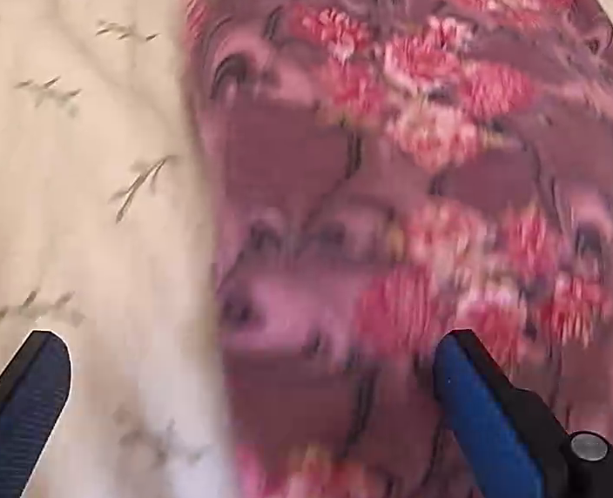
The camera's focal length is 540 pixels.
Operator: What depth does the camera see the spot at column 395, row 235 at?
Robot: Depth: 12.6 cm.
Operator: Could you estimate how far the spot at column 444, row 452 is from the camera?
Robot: Roughly 11.1 cm.
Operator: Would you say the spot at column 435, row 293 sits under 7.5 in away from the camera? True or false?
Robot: true
